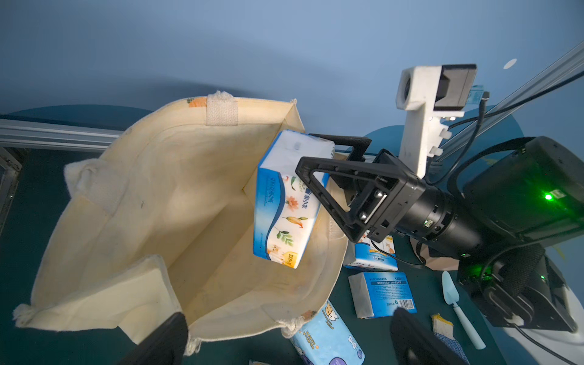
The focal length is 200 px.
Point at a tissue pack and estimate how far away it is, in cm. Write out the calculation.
Location: (380, 290)
Endpoints: (352, 297), (410, 289)
Apparent size = √((410 − 352)² + (297 − 289)²) = 59 px
Physical size ≈ 14.4 cm
Distance = focal length × physical size / apparent size = 200 × 14.4 / 59 = 48.8 cm
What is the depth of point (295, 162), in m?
0.20
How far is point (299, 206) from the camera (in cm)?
20.2
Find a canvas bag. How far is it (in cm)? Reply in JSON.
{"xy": [191, 176], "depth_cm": 32.0}
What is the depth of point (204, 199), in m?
0.38
